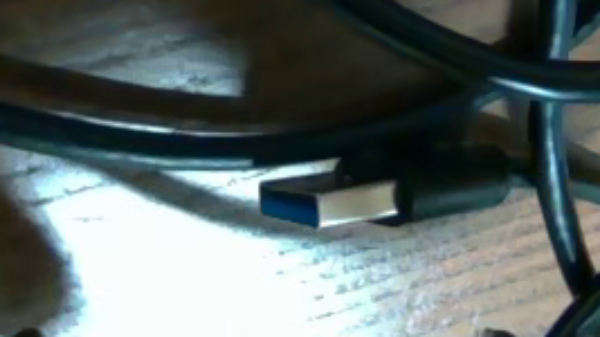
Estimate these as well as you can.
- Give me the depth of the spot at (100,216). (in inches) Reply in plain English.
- Measured from the camera, the spot at (100,216) is 3.7 inches away.
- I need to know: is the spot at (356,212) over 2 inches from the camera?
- yep
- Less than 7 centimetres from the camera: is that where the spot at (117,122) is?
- nope
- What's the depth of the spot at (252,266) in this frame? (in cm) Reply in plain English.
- The z-distance from the camera to the spot at (252,266) is 10.7 centimetres.
